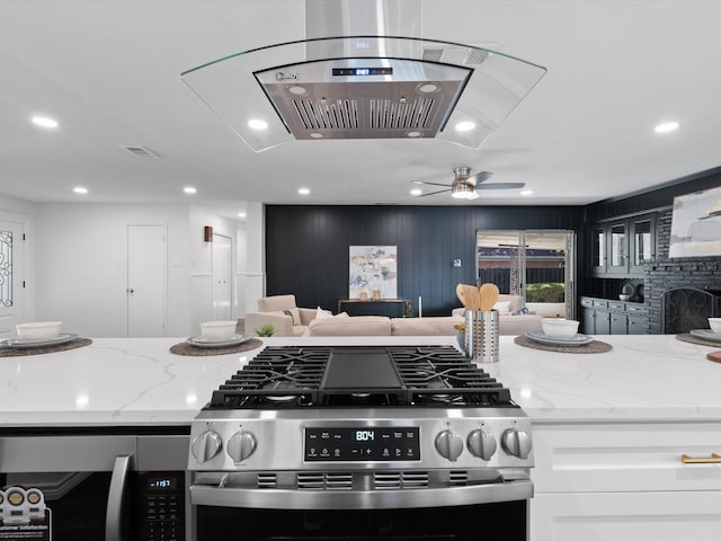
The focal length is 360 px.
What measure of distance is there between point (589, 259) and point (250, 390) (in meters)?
7.03

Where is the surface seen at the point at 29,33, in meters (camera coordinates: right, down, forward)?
(-1.53, -1.10, 1.67)

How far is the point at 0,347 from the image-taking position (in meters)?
1.37

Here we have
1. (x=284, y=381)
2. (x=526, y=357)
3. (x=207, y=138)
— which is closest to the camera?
(x=284, y=381)

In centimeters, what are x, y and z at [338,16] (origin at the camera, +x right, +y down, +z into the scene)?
(-6, -72, 102)

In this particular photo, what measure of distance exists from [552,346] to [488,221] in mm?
5517

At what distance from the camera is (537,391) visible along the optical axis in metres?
0.96

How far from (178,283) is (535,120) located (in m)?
5.90

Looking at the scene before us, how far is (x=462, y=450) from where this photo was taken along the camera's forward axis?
0.76 meters

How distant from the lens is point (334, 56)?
0.94 metres

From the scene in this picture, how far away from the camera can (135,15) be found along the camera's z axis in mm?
1545

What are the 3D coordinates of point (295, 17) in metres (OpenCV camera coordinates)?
(-0.28, -1.09, 1.55)

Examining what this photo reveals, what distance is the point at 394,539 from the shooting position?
787 millimetres

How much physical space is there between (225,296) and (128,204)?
278 cm

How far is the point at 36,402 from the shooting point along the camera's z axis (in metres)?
0.87

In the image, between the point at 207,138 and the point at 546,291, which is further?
the point at 546,291

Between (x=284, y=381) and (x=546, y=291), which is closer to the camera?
(x=284, y=381)

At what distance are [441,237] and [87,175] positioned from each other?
5.28 meters

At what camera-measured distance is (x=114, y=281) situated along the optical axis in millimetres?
6246

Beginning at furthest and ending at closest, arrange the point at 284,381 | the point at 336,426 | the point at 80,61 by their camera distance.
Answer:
the point at 80,61 > the point at 284,381 > the point at 336,426

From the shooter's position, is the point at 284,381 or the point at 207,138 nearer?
the point at 284,381

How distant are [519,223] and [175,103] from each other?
5870mm

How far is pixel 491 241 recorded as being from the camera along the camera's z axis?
6.58 metres
